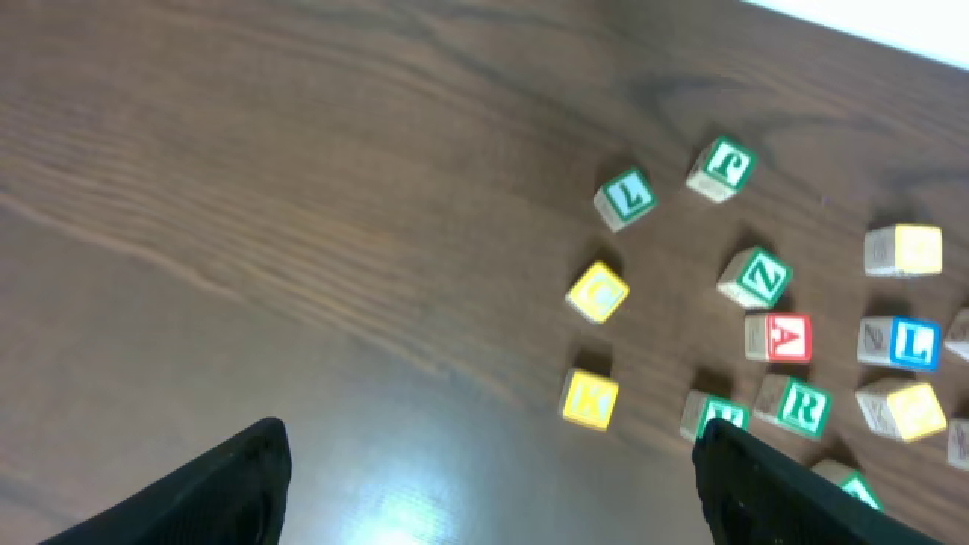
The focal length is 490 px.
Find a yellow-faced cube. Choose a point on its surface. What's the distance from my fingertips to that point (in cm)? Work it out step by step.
Where the fingertips would meet: at (482, 447), depth ~ 9.5 cm
Yellow-faced cube: at (597, 294), depth ~ 32.8 cm
Forward = object depth - fingertip depth = 32.8 - 9.5 = 23.3 cm
Right of the fingertips ~ 7.4 cm
Down from the fingertips ~ -2.0 cm
Distance = sqrt(forward**2 + right**2 + down**2) = sqrt(23.3**2 + 7.4**2 + (-2.0)**2) = 24.5 cm
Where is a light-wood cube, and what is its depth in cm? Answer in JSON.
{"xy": [903, 414], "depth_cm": 31.2}
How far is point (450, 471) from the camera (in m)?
0.34
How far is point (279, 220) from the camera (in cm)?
36.9
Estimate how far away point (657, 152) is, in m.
0.37
